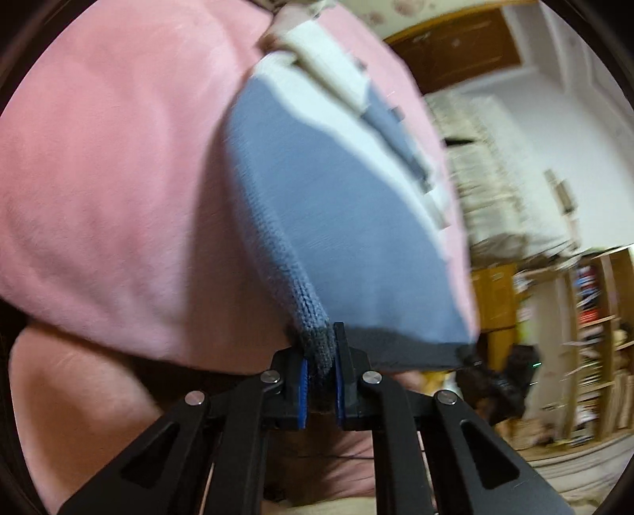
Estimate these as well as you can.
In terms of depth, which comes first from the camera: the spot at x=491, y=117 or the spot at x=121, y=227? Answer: the spot at x=121, y=227
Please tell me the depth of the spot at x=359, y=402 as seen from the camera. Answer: about 67 mm
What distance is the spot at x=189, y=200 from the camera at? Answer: about 110 mm
